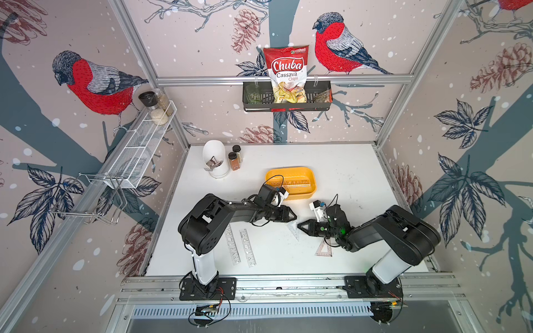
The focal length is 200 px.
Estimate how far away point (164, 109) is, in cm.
86.5
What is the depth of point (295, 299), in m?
0.731
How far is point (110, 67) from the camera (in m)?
0.718
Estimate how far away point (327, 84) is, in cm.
93.9
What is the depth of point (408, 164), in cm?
101.8
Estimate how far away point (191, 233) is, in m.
0.491
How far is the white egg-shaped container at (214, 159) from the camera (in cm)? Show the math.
Physical size: about 20.8 cm
Opposite edges: (211, 140), (218, 178)
Apparent size = sqrt((218 - 211)^2 + (178 - 140)^2) = 39 px
Distance = focal length * physical size / apparent size = 200 * 20.8 / 39 = 106.7 cm
